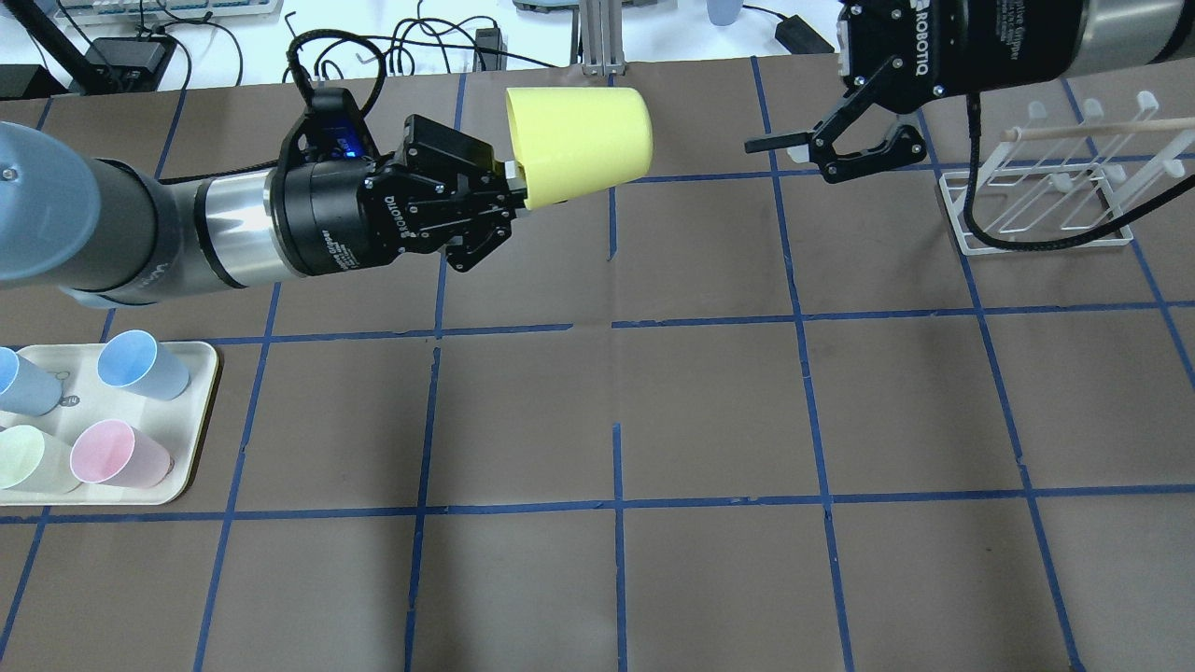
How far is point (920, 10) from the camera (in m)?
0.359
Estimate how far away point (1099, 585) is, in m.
0.726
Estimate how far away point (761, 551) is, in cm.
75.5
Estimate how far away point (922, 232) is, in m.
0.912
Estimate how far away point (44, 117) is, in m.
1.106
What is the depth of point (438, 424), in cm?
83.8
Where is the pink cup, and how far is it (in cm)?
(107, 452), 80.7 cm
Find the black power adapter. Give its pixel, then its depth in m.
(794, 32), 1.161 m
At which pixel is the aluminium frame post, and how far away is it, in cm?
(602, 44), 100.5 cm
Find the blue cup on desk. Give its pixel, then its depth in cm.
(723, 12), 118.0 cm
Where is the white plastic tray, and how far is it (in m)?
(86, 398), 0.877 m
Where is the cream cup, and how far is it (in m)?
(31, 459), 0.790 m
